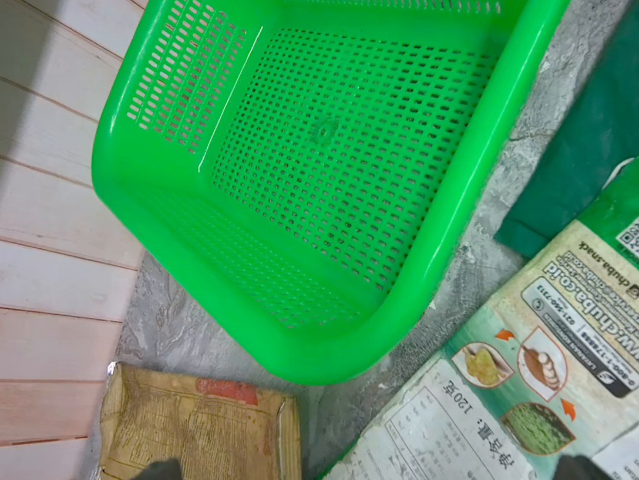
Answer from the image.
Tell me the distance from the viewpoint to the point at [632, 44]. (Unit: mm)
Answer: 194 mm.
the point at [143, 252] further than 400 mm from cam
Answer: Yes.
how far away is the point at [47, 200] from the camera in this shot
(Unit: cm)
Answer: 45.9 cm.
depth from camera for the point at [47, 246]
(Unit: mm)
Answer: 464 mm.
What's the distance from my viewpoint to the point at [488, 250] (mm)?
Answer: 232 mm.
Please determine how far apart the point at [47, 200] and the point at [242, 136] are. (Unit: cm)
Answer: 22.2 cm.
